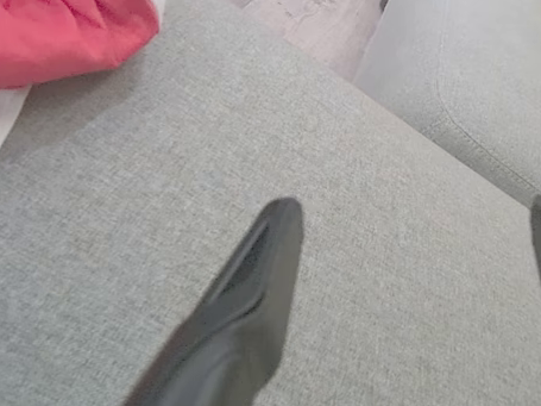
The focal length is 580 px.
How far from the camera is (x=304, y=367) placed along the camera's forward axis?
0.226m

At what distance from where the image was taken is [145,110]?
0.280 meters

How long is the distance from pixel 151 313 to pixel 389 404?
0.322 feet

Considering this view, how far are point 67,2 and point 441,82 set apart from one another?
50.2 cm

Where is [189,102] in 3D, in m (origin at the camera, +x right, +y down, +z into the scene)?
(-0.038, -0.049, 0.301)

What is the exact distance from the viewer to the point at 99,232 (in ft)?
0.738

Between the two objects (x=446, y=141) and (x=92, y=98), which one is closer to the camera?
(x=92, y=98)

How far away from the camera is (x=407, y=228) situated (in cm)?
31.8

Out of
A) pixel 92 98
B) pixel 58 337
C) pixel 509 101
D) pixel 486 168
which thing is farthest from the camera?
pixel 509 101

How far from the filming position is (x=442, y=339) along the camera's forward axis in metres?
0.269

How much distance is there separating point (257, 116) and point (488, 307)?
163mm

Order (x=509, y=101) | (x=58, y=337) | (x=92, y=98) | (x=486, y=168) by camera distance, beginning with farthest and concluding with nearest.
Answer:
(x=509, y=101) > (x=486, y=168) > (x=92, y=98) > (x=58, y=337)

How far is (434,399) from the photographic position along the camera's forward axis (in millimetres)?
244

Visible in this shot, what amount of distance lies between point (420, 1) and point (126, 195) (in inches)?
34.80

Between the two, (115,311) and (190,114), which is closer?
(115,311)

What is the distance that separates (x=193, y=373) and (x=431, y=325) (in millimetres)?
209

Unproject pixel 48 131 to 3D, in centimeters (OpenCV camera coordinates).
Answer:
(-8.2, -2.8, 24.5)

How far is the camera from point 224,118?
0.305m

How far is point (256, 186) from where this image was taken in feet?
0.919

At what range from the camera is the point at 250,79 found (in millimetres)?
347

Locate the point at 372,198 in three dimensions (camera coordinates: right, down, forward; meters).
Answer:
(0.057, -0.002, 0.322)

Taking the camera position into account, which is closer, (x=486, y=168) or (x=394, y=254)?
(x=394, y=254)

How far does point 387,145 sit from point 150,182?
0.597 feet
